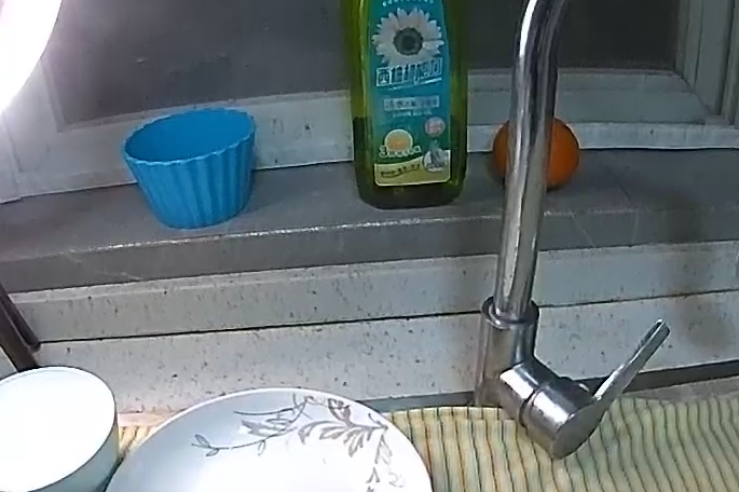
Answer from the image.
In a swap of the green soap bottle located at [401, 63] and the faucet located at [531, 235], is the faucet located at [531, 235]'s trip across the image toward the left or right?
=> Left
Suppose the green soap bottle located at [401, 63] slid a tiny bit right within the picture. Would its on-screen distance from the faucet located at [531, 235] grow?
=> No
If I flick the blue cup located at [191, 165] sideways toward whichever left-or-right border of the image is closest, does it go right or left?
=> Left
Scanning the photo from top to bottom, do you reach the blue cup located at [191, 165] before the green soap bottle located at [401, 63]?
=> No
To push the blue cup located at [191, 165] off the nearer of the photo's left and right edges, which side of it do I poke, left or right?
=> Right
